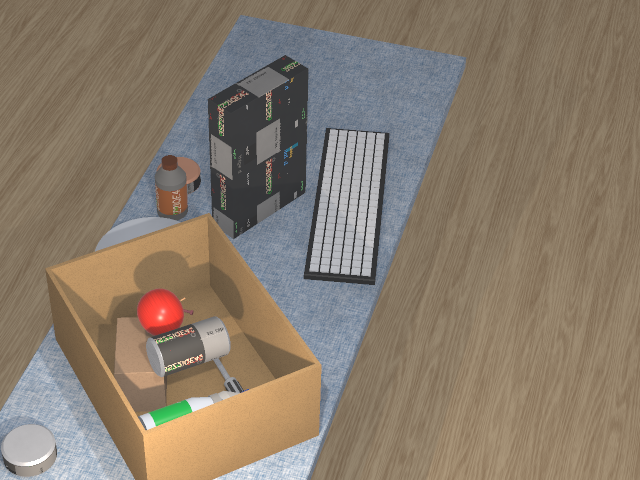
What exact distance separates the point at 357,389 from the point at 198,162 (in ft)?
2.43

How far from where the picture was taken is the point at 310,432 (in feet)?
7.49

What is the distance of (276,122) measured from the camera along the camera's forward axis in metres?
2.55

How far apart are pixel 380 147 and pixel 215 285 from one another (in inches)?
20.13

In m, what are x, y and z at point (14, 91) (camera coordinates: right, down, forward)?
(-0.876, -0.426, 4.045)

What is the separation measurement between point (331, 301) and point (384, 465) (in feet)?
2.26

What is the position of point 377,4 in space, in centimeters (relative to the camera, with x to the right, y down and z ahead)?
(18.0, -73.8, 442.2)

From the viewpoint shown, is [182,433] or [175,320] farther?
[175,320]

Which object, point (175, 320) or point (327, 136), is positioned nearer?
point (175, 320)

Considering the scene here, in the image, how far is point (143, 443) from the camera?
2.09 m

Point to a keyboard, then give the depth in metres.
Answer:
(348, 207), 2.694 metres

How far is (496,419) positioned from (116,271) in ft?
3.74

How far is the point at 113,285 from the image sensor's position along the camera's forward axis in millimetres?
2421

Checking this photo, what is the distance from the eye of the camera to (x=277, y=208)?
2.70m

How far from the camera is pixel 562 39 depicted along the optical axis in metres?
4.30

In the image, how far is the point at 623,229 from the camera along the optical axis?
144.60 inches

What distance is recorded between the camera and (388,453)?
3109mm

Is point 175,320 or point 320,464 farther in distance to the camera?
point 320,464
